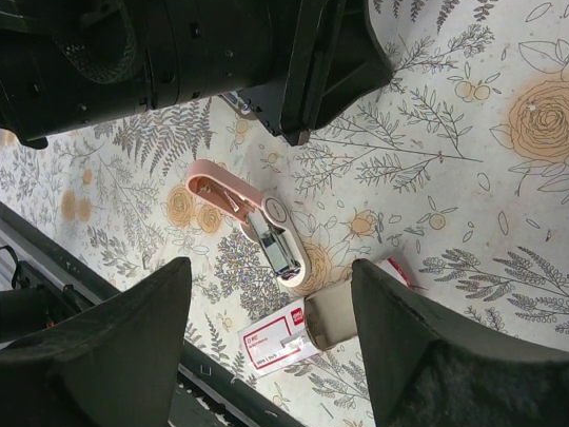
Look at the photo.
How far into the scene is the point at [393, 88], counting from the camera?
10.3 inches

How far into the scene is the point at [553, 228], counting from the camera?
8.3 inches

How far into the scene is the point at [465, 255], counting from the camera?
9.2 inches

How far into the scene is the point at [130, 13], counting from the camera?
4.8 inches

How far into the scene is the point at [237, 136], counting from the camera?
13.4 inches

